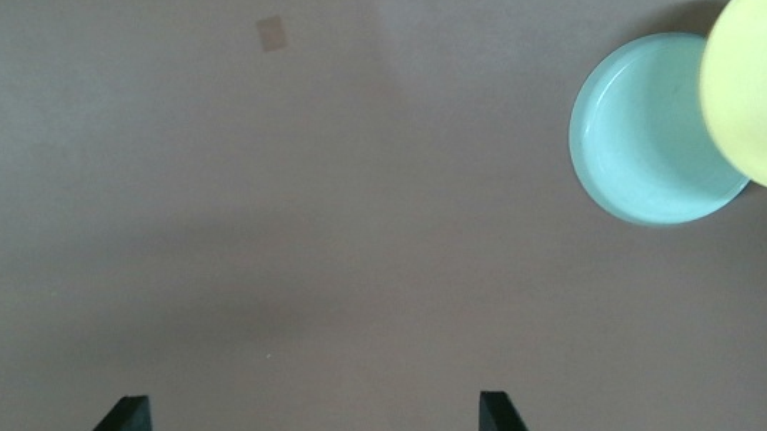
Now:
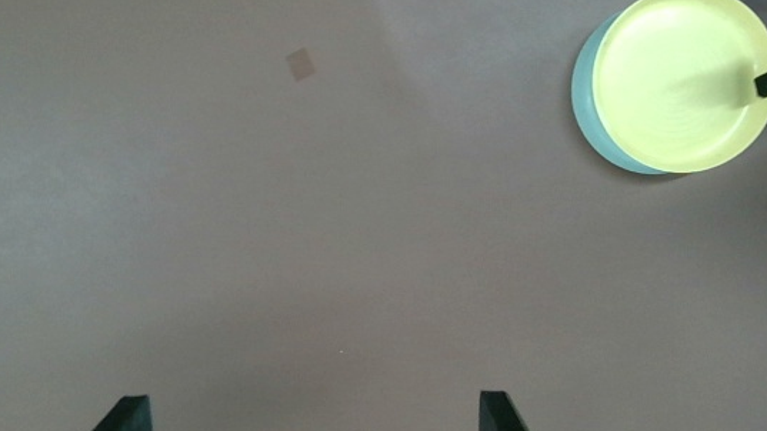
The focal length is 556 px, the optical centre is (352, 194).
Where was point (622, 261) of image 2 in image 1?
[586, 312]
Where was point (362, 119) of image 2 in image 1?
[331, 108]
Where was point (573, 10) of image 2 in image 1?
[590, 27]
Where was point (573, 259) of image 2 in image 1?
[535, 300]
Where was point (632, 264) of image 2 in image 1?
[596, 316]
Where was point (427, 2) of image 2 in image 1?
out of view
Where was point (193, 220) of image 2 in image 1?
[127, 188]
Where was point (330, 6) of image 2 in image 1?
out of view
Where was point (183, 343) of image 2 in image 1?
[99, 318]
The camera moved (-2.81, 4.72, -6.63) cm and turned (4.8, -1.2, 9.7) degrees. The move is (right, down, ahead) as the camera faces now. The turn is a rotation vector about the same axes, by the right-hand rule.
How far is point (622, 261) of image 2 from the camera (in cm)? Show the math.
In image 1: (586, 312)
Lens distortion: small
Without the rotation = (586, 312) rotated by (-4.8, 1.2, -9.7) degrees = (625, 319)
Parallax in y = 319 - 261 = 58 px
Pixels from centre = 319 - 194 = 125 px
Depth = (focal length · move down - pixels from centre · move ahead) / parallax = (556 · 4.72 - 125 · (-6.63)) / 58 = (2624.32 - (-828.75)) / 58 = 3453.07 / 58 = 59.5 cm
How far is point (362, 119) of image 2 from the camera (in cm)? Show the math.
In image 1: (331, 108)
Lens distortion: small
Without the rotation = (331, 108) rotated by (-4.8, 1.2, -9.7) degrees = (333, 159)
Parallax in y = 159 - 119 = 40 px
Pixels from centre = 159 - 194 = -35 px
Depth = (focal length · move down - pixels from centre · move ahead) / parallax = (556 · 4.72 - (-35) · (-6.63)) / 40 = (2624.32 - 232.05) / 40 = 2392.27 / 40 = 59.8 cm
